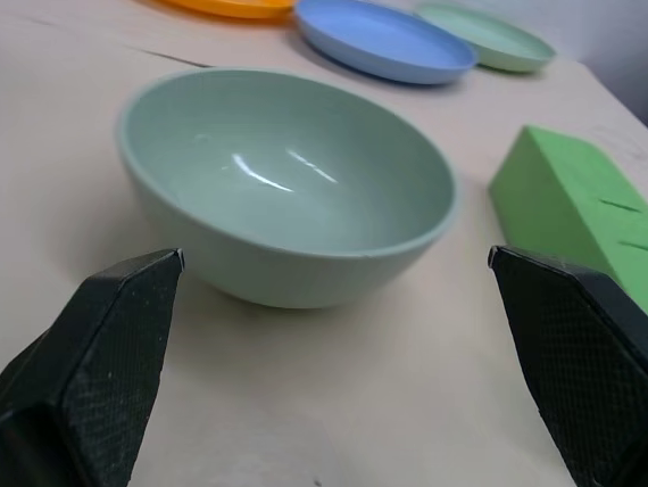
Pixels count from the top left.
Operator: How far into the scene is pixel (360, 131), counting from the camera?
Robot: 0.228 metres
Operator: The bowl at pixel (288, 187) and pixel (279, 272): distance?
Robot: 0.106 metres
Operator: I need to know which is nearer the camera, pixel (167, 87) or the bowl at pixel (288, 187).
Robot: Pixel (167, 87)
